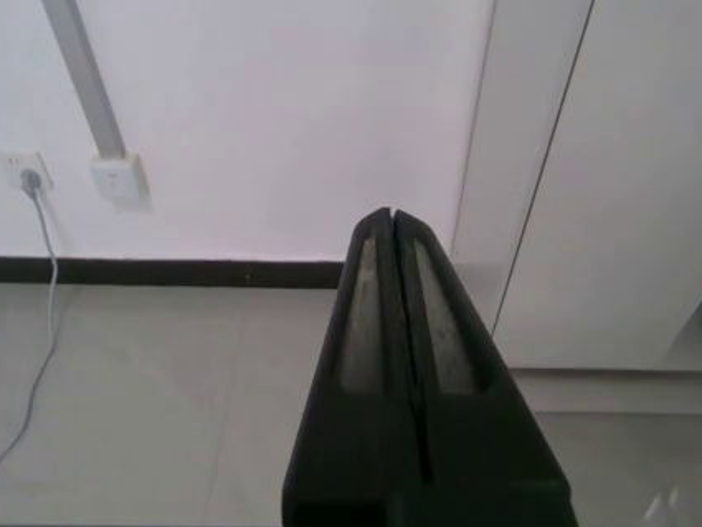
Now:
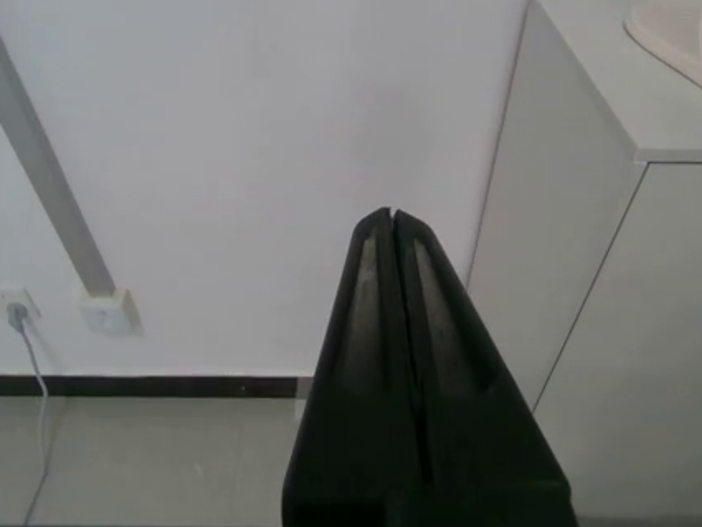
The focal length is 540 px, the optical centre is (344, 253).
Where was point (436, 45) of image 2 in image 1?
out of view
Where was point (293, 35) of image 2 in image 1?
out of view
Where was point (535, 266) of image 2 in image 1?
[530, 54]
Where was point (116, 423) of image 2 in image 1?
[123, 307]
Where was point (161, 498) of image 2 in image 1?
[166, 369]
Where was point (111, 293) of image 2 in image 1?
[122, 155]
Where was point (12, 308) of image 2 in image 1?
[25, 174]
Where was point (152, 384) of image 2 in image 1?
[159, 269]
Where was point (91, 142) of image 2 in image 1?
out of view
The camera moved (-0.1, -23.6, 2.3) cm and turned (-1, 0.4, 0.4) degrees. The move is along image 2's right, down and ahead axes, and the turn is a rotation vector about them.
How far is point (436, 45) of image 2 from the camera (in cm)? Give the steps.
Same point in image 1: out of view, so can't triangulate
Depth ≈ 59.6 cm
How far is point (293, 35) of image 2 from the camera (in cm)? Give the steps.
Same point in image 1: out of view, so can't triangulate
Depth ≈ 58.8 cm
